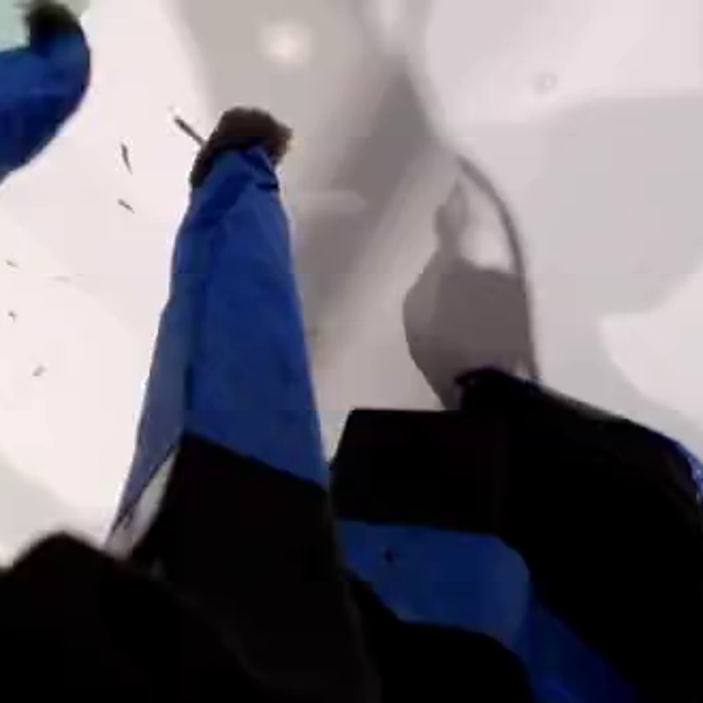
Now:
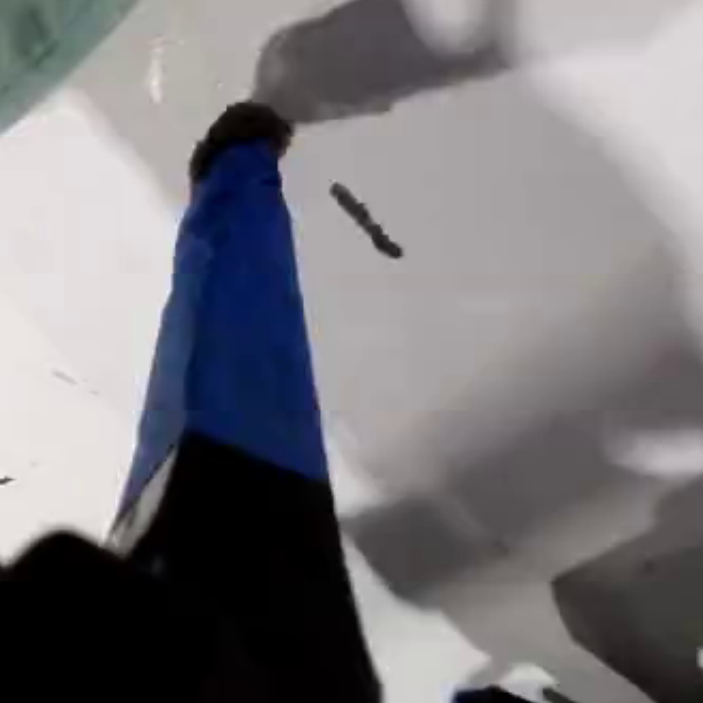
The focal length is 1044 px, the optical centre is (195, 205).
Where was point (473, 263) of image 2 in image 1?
[273, 107]
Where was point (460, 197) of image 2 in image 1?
[258, 67]
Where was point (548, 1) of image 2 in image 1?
out of view
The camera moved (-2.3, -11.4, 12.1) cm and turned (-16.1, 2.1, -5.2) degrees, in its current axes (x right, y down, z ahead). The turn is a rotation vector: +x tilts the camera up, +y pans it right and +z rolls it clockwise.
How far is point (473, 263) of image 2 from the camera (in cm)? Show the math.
In image 1: (273, 107)
Lens distortion: small
Corrected for the turn = (273, 107) rotated by (16.1, -2.1, 5.2) degrees = (262, -198)
Parallax in y = -198 - 263 = -461 px
Pixels from centre = -198 - 205 = -403 px
Depth = (focal length * move down - pixels from centre * move ahead) / parallax = (1044 * (-11.4) - (-403) * 12.1) / (-461) = (-11901.6 - (-4876.3)) / (-461) = -7025.3 / (-461) = 15.2 cm
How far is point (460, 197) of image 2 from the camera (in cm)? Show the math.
In image 1: (258, 67)
Lens distortion: small
Corrected for the turn = (258, 67) rotated by (16.1, -2.1, 5.2) degrees = (250, -246)
Parallax in y = -246 - 197 = -443 px
Pixels from centre = -246 - 205 = -451 px
Depth = (focal length * move down - pixels from centre * move ahead) / parallax = (1044 * (-11.4) - (-451) * 12.1) / (-443) = (-11901.6 - (-5457.1)) / (-443) = -6444.5 / (-443) = 14.5 cm
